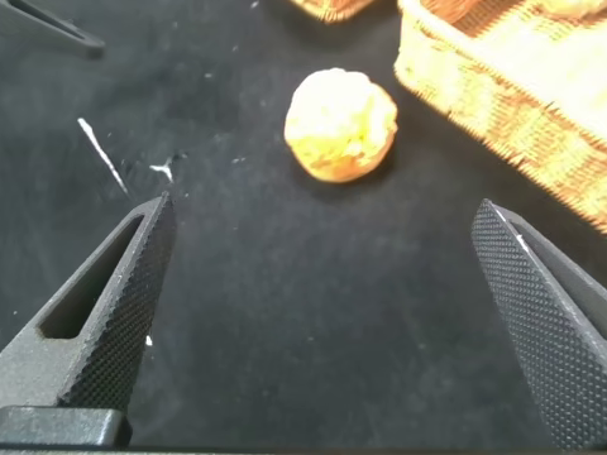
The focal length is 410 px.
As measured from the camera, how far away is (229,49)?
38.0cm

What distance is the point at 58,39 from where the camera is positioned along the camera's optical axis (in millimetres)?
251

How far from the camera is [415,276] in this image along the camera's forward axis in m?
0.266

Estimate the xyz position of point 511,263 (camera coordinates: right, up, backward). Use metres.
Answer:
(0.053, -0.009, -0.106)

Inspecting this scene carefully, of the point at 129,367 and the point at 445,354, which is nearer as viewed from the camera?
the point at 129,367

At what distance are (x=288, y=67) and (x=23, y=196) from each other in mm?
257

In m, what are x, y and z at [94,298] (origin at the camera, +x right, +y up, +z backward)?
(-0.046, -0.016, -0.089)

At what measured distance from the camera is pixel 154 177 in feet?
1.098

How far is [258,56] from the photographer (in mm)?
370

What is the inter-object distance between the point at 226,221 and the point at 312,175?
73mm

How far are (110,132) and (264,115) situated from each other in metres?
0.143

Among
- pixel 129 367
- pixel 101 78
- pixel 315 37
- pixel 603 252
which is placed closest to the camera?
pixel 129 367

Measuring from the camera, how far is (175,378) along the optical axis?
0.265 meters

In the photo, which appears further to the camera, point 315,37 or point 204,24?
point 204,24

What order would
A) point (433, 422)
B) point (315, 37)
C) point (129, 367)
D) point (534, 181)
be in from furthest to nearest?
point (315, 37) → point (534, 181) → point (433, 422) → point (129, 367)

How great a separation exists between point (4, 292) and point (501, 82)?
1.262ft

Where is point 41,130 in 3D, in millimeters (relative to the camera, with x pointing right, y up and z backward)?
(-247, 91, -379)

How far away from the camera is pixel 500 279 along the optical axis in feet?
0.369

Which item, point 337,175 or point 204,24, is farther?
point 204,24

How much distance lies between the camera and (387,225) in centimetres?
28.4

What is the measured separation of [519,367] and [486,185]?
0.392 ft

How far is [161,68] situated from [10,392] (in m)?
0.375

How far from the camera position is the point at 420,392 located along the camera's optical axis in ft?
0.781
